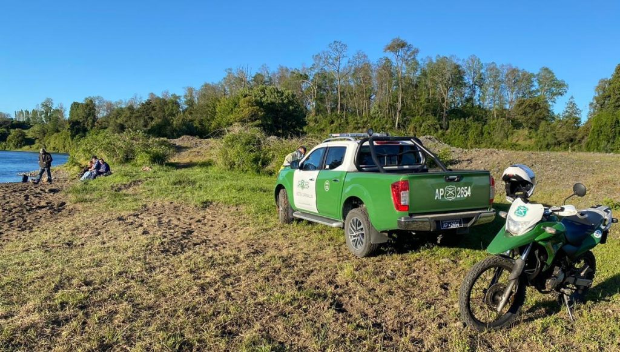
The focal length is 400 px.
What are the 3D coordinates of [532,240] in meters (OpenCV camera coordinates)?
(1.92, 0.56, 3.48)

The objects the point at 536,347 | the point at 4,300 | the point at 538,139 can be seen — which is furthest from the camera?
the point at 538,139

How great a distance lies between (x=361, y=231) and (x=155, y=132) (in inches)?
1992

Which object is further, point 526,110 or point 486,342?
point 526,110

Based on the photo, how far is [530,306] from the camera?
4.11 metres

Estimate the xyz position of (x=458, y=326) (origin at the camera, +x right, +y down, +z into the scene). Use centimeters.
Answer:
(136, 138, 369)

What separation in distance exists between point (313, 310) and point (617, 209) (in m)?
7.16

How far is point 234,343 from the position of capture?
336 centimetres

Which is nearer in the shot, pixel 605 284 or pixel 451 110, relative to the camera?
pixel 605 284

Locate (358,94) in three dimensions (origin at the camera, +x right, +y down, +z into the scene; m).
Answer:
(7.88, -13.12, 65.06)

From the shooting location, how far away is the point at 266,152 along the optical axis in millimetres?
18469

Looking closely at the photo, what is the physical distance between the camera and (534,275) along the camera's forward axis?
3.61m

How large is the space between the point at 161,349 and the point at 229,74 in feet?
206

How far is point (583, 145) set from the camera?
34.4m

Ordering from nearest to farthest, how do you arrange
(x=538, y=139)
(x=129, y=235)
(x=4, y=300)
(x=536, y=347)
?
(x=536, y=347) < (x=4, y=300) < (x=129, y=235) < (x=538, y=139)

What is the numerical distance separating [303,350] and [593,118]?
40.8m

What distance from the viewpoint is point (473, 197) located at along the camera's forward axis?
5445 millimetres

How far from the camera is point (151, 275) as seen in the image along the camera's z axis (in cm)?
491

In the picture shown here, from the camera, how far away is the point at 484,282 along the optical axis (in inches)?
147

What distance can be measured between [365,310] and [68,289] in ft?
10.5

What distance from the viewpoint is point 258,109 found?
40.9 metres

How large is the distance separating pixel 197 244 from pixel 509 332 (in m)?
4.62
